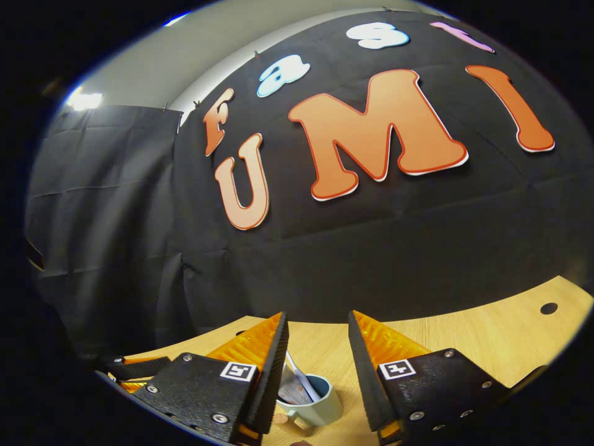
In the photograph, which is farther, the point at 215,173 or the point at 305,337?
the point at 215,173

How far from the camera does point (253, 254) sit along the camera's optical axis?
599 mm

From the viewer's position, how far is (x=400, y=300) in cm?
35.7

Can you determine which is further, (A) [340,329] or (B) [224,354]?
(A) [340,329]

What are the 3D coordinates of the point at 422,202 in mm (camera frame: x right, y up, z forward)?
(232, 45, 314)

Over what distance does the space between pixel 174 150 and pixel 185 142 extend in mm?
115

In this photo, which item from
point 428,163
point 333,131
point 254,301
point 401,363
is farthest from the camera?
point 254,301

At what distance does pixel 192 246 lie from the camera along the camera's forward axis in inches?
30.16

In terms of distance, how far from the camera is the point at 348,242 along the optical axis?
416mm

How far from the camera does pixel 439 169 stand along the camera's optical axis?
0.926ft

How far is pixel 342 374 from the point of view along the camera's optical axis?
23.4cm

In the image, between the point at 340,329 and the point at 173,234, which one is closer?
the point at 340,329

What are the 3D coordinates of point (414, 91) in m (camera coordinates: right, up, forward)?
(0.240, 0.325, 0.272)

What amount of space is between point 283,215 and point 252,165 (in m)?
0.215

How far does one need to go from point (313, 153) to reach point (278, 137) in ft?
0.456

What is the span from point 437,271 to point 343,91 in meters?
0.508

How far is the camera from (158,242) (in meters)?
0.749

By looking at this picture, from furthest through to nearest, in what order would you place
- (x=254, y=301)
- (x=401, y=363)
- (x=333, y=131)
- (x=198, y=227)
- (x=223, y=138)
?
(x=198, y=227) > (x=223, y=138) > (x=254, y=301) > (x=333, y=131) > (x=401, y=363)

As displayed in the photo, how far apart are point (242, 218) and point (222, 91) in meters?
0.767

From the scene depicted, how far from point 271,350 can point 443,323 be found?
15.51 inches

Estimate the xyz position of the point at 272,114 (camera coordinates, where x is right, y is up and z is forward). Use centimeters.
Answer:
(-8.2, 37.6, 51.7)

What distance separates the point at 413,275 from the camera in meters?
0.337

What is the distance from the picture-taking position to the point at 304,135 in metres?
0.451
